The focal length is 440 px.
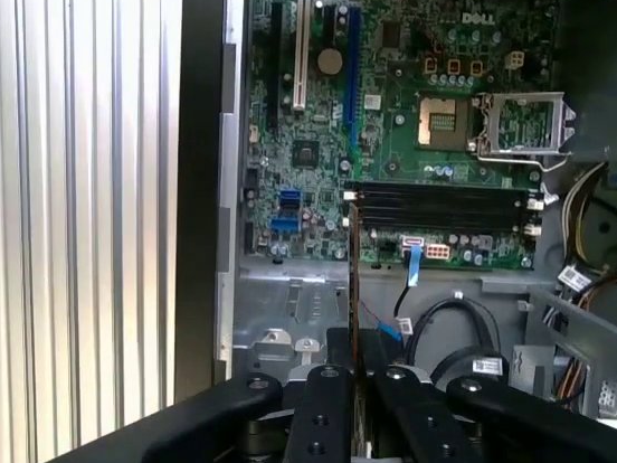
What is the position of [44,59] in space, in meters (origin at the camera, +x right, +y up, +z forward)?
(-0.222, 0.144, 0.372)

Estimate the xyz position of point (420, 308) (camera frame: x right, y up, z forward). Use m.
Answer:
(0.099, -0.067, 0.388)

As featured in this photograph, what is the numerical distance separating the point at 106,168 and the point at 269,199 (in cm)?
14.6

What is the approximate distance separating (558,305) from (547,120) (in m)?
0.145

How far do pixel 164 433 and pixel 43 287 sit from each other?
374 mm

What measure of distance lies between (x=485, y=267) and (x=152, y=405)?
1.052 ft

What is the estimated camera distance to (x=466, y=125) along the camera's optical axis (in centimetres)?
35.0

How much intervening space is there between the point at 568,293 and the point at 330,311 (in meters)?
0.204

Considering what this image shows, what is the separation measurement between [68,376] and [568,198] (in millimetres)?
465

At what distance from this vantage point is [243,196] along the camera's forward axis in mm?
360

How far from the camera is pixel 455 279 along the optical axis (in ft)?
1.255

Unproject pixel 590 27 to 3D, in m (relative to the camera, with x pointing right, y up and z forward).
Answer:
(0.207, 0.150, 0.312)

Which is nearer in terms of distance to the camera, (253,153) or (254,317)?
(254,317)

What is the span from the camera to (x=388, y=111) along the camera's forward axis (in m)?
0.353

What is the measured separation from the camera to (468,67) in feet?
1.137

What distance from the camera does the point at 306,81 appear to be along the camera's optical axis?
1.150 feet

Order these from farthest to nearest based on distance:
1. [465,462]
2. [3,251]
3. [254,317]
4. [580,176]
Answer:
[3,251], [580,176], [254,317], [465,462]

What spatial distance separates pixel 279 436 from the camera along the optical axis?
10.7cm

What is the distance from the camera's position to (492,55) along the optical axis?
1.130 feet

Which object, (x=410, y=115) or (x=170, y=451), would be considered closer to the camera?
(x=170, y=451)

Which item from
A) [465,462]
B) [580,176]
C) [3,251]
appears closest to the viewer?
[465,462]

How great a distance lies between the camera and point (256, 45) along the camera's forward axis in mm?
347

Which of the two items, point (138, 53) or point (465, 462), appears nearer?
point (465, 462)
